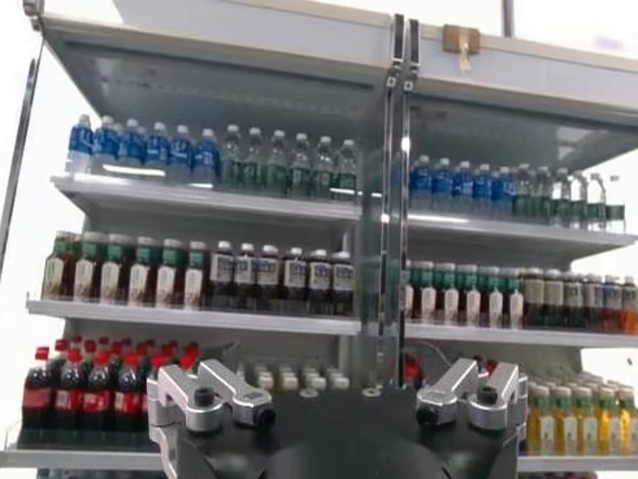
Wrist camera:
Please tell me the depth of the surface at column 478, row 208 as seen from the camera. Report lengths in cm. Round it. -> I'd estimate 147 centimeters.
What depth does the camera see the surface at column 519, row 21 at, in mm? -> Maybe 2178 millimeters.
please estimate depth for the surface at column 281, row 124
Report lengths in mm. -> It's 1558 millimeters away.
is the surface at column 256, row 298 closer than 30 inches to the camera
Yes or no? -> No.
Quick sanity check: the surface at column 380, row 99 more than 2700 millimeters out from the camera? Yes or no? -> No.
